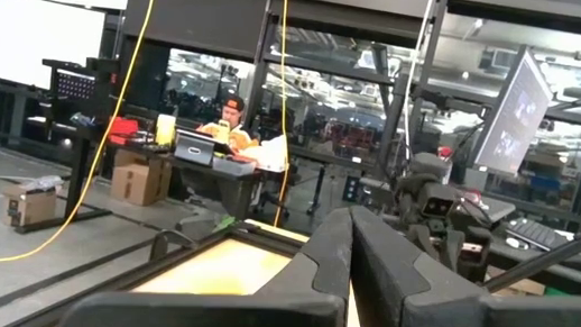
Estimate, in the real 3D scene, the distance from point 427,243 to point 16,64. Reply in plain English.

Point 427,243 and point 16,64 sit about 13.4 feet from each other.

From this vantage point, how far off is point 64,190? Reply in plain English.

In this image, the depth of point 64,190 is roughly 9.4 feet.

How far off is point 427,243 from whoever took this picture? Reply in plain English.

Point 427,243 is at a depth of 1.8 feet.

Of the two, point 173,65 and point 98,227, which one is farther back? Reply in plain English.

From the camera's viewpoint, the farther of point 173,65 and point 98,227 is point 173,65.

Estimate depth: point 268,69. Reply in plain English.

By my estimate, point 268,69 is 11.0 feet from the camera.

